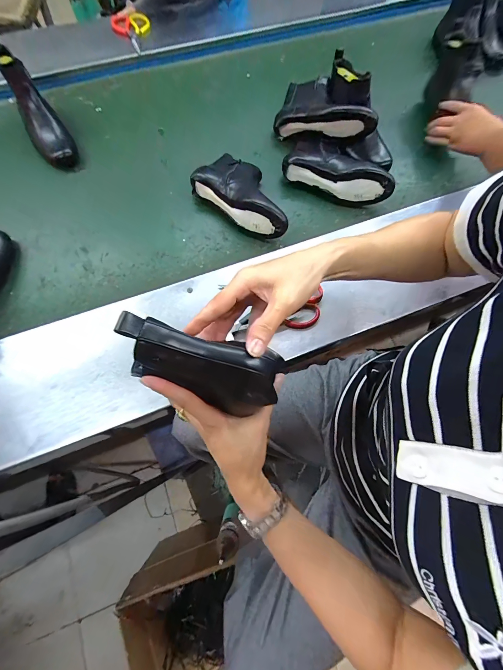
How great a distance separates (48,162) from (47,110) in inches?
4.47

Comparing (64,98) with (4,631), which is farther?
(4,631)

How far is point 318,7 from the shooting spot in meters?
1.040

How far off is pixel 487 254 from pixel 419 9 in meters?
1.336

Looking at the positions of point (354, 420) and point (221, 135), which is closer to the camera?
point (354, 420)

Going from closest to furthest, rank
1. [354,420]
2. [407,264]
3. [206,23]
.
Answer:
[407,264] < [354,420] < [206,23]

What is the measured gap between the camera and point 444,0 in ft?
3.224

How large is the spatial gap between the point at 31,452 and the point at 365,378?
1.831ft

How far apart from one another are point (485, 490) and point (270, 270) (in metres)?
0.220

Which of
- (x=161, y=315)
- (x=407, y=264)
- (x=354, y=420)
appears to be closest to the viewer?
(x=407, y=264)

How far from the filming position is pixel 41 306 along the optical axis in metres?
0.569

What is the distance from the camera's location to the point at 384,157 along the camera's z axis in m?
0.687

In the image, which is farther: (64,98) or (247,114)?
(247,114)

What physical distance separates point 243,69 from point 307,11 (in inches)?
19.28

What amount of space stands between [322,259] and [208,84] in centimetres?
100.5

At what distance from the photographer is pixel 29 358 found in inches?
20.20

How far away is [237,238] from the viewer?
0.639 metres

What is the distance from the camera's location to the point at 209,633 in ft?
2.657

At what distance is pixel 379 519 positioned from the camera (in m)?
0.370

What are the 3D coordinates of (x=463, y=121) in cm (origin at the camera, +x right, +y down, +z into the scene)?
(48.9, -49.5, 63.6)

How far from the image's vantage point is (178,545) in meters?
1.031

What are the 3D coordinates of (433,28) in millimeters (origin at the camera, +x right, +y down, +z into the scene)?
(669, -1126, 1008)

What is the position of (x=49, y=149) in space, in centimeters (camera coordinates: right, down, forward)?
(-49.5, -45.5, 67.4)
